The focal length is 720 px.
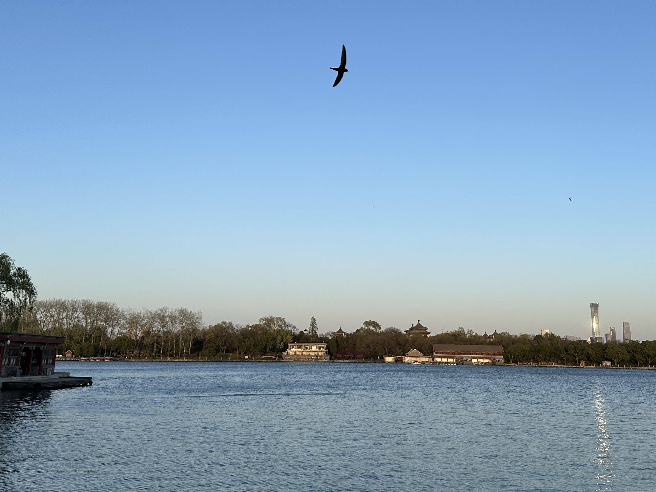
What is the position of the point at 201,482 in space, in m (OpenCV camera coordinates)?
(-3.98, 7.50, 24.16)

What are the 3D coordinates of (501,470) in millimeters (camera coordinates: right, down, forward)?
(6508, 8291, 27148)

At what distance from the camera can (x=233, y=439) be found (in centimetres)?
3642

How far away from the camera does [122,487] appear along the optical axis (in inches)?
909

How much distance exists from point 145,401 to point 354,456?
36190 millimetres

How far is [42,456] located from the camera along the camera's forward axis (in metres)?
28.4

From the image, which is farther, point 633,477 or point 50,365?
point 50,365

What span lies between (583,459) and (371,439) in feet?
35.0

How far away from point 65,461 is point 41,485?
5.00 meters

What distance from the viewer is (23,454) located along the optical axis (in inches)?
1119

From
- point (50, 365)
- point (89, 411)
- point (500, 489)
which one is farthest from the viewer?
point (50, 365)

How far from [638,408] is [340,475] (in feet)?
142

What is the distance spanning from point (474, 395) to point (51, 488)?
200 ft

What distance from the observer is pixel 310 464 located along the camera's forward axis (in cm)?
2834

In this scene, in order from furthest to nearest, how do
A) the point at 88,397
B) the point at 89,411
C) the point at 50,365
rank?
the point at 50,365, the point at 88,397, the point at 89,411

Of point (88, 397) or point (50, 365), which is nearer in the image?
point (88, 397)

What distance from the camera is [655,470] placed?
27.5 m

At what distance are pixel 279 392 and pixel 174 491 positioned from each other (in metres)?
55.0

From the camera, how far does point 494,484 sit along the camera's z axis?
2419cm

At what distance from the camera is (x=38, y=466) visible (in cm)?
2626

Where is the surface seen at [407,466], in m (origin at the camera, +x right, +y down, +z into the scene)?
(3.09, 8.33, 28.06)

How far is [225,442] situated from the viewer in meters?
34.9

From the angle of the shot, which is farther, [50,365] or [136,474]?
[50,365]
